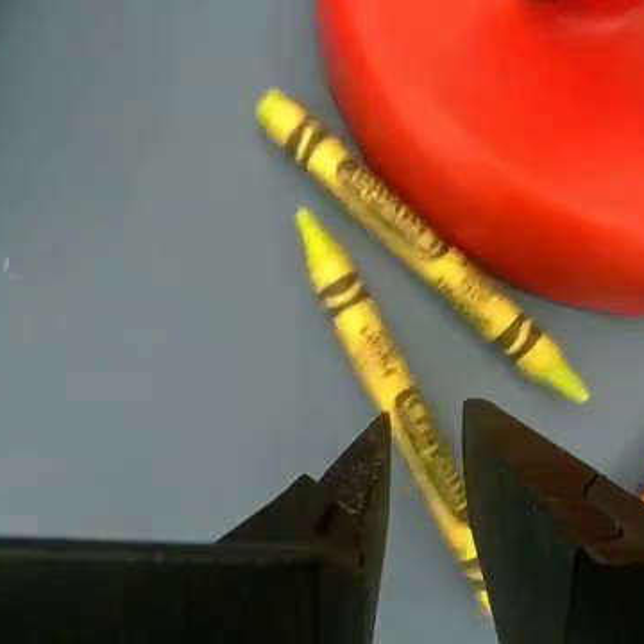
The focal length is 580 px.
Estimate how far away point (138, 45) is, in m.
0.129
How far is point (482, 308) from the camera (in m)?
0.118
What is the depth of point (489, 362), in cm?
12.3
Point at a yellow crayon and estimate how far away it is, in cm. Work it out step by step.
Location: (378, 208)
Edge pixels: (261, 99), (585, 399)
Size in the image = √((585 − 261)² + (399 − 99)²) = 442 px
Real size ≈ 9.2 cm
Distance = focal length × real size ÷ size in the image = 580 × 9.2 ÷ 442 = 12.1 cm
